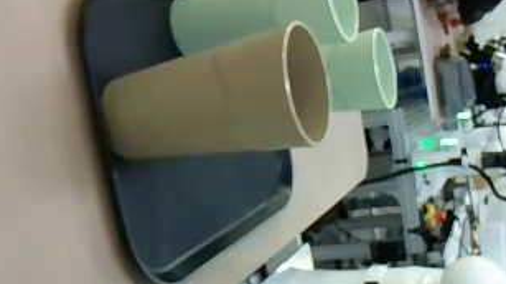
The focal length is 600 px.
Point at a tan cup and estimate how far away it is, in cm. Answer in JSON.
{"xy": [254, 93], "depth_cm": 37.3}
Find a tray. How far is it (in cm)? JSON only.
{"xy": [185, 208], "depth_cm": 53.5}
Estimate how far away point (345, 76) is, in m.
0.61
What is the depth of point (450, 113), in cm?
241.4
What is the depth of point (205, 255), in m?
0.54
